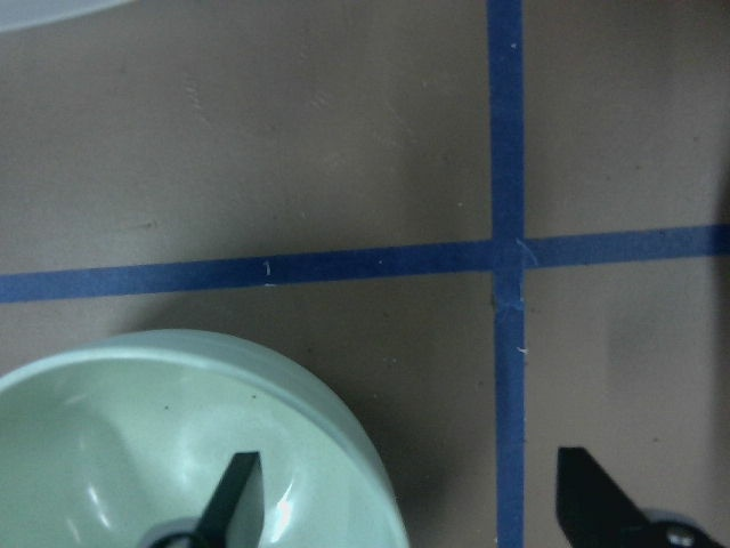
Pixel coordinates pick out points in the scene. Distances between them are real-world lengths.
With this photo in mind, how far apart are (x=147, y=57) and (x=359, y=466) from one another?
132 mm

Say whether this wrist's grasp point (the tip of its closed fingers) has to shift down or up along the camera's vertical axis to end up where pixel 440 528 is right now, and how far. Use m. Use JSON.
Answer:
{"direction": "down", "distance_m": 0.038}

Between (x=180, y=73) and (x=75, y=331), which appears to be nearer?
(x=180, y=73)

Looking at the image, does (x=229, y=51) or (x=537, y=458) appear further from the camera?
(x=537, y=458)

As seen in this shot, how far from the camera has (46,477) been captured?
175 millimetres

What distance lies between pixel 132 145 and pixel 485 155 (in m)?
0.110

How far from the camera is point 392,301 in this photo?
0.177m

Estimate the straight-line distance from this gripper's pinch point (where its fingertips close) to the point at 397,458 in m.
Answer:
0.034

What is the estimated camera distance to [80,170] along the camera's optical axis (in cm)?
17.0

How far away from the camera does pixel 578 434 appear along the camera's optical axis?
0.614ft

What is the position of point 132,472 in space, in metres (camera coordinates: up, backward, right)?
(-0.073, -0.194, -0.086)

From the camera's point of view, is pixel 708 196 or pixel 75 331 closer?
pixel 708 196

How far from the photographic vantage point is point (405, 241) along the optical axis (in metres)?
0.171

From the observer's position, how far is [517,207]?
0.545 ft

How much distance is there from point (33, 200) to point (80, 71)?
45 mm

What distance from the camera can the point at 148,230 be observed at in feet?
0.571

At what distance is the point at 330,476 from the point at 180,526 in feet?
0.205

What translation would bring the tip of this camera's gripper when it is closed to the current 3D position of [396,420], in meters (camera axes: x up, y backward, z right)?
(0.006, -0.029, -0.001)

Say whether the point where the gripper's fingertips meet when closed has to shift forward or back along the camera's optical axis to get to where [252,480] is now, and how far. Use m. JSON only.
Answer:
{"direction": "back", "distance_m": 0.029}

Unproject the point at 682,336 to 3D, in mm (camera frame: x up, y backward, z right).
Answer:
(-21, -175, 104)

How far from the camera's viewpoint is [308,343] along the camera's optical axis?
18.2cm

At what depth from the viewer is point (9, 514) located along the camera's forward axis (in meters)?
0.165

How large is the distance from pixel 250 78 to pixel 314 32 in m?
0.023

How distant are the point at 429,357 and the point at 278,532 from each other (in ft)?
0.285

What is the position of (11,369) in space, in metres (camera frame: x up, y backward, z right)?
(-0.035, -0.192, -0.130)
